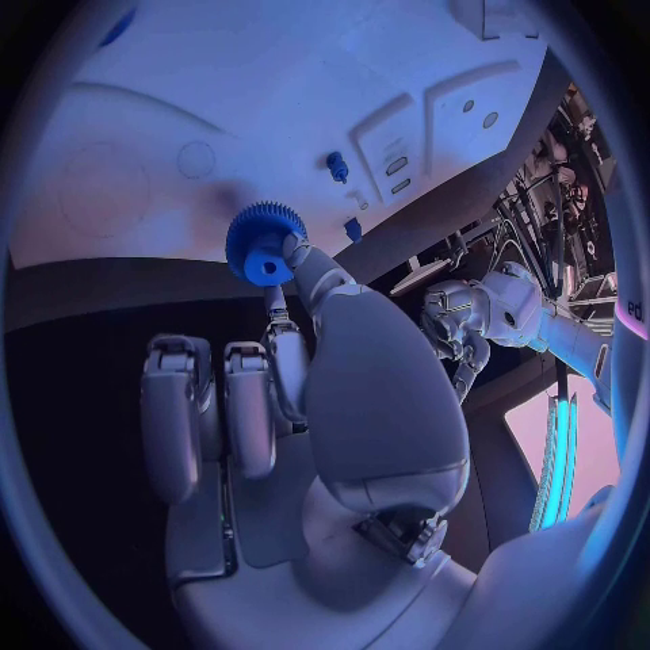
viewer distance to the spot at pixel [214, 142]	2.9 inches
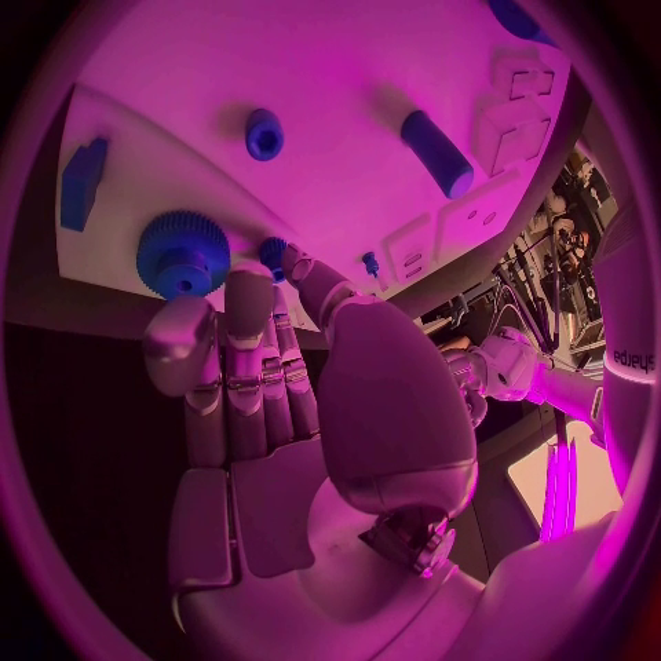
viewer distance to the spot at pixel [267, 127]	1.7 inches
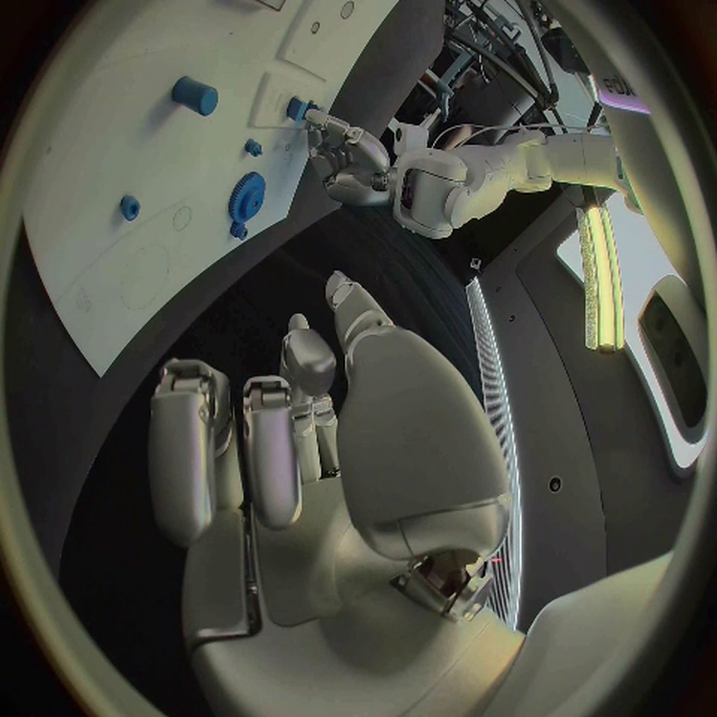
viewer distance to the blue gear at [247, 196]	8.0 inches
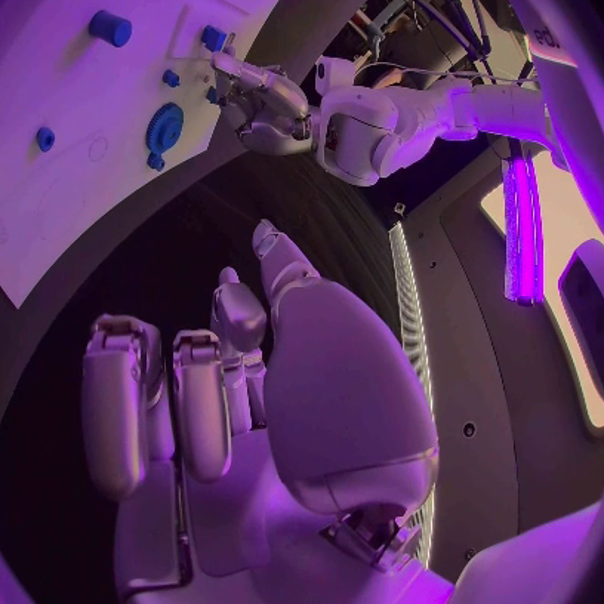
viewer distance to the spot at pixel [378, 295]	65.2 inches
